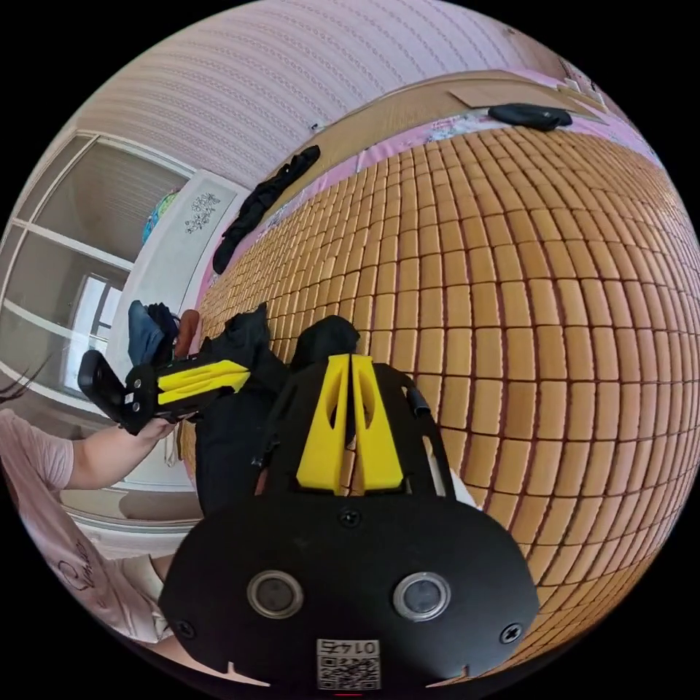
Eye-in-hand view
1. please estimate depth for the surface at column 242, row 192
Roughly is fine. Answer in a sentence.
In this image, the depth of the surface at column 242, row 192 is roughly 1.14 meters.
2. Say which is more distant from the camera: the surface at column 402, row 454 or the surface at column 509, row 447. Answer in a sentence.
In terms of distance to the camera, between the surface at column 402, row 454 and the surface at column 509, row 447 the larger belongs to the surface at column 509, row 447.
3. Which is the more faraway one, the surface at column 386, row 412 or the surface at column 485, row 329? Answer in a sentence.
Depth comparison of the surface at column 386, row 412 and the surface at column 485, row 329: the farther is the surface at column 485, row 329.
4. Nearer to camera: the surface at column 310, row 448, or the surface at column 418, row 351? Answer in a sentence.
In the comparison between the surface at column 310, row 448 and the surface at column 418, row 351, the closer to the camera is the surface at column 310, row 448.
